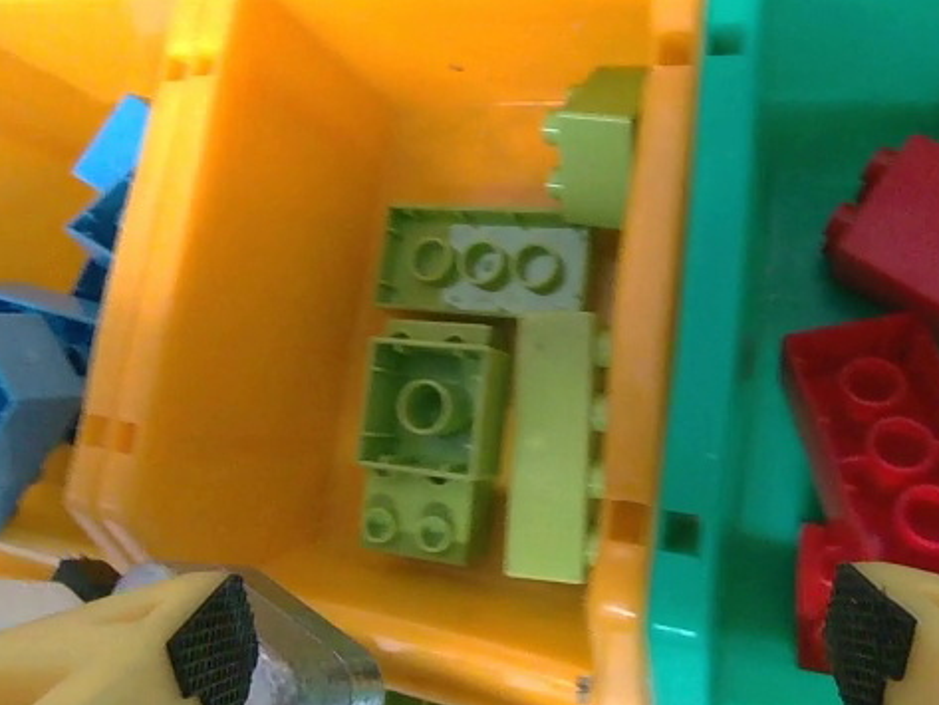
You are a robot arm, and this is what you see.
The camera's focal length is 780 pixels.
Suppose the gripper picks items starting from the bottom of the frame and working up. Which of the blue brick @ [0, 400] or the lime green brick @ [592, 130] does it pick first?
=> the blue brick
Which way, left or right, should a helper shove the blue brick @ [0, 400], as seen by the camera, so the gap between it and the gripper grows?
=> left
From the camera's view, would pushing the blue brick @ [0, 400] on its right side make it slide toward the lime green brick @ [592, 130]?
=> no
